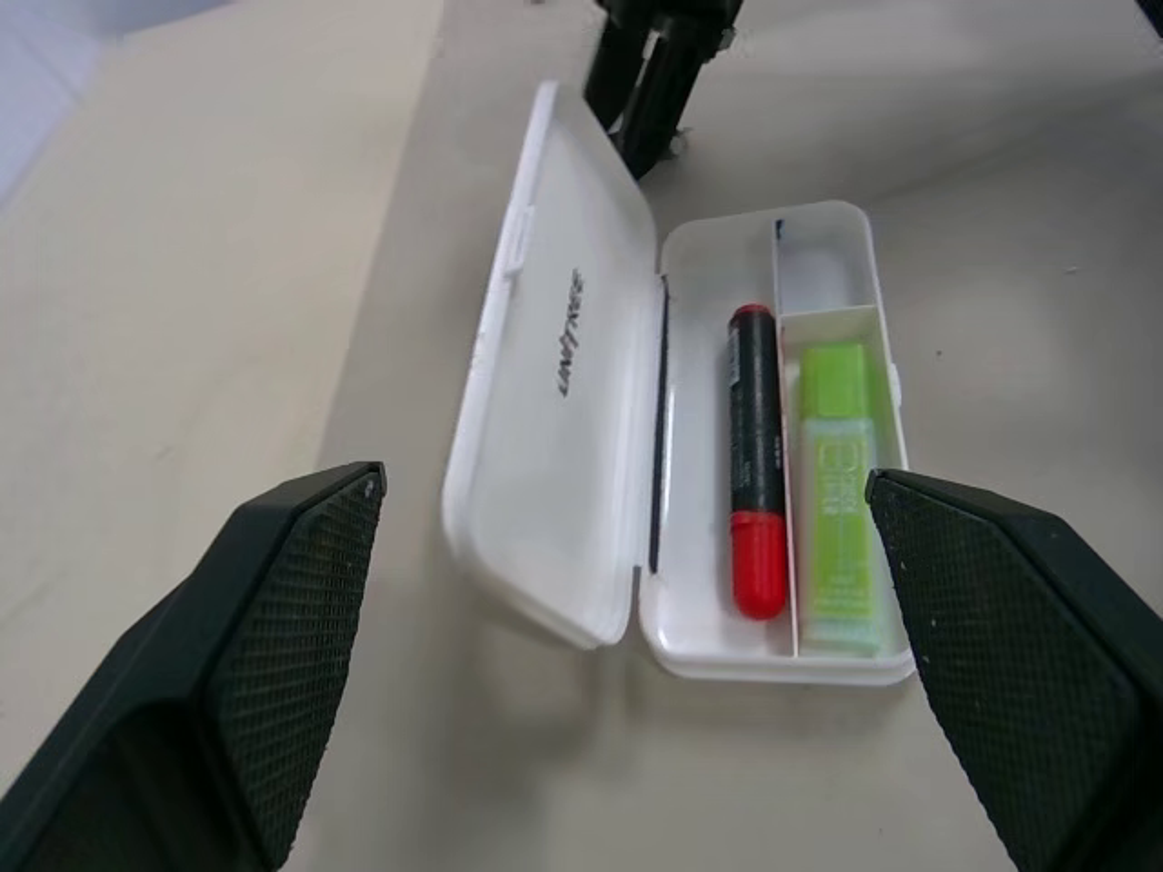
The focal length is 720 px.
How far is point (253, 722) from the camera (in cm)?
6.3
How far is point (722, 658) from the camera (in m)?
0.23
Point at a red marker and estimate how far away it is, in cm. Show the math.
Location: (756, 458)
Edges: (731, 462), (782, 461)
Apparent size = sqrt((782 - 731)^2 + (462 - 461)^2) = 51 px
Physical size: about 1.7 cm
Depth = focal length * physical size / apparent size = 720 * 1.7 / 51 = 24.0 cm
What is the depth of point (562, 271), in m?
0.24
